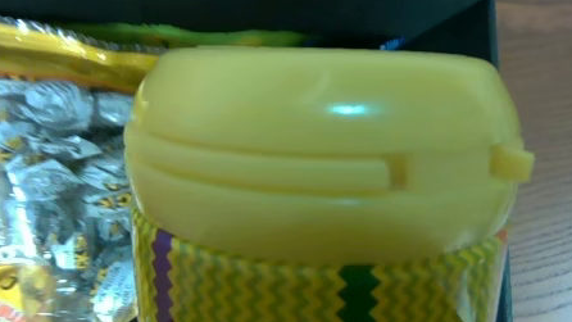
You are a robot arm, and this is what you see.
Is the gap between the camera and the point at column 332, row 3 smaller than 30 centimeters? Yes.
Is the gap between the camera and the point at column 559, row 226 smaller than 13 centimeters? No.
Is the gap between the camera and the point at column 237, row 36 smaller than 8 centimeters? No.
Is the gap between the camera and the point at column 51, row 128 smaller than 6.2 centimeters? No.
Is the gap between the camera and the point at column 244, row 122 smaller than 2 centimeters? No.
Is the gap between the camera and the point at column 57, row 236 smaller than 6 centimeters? No.
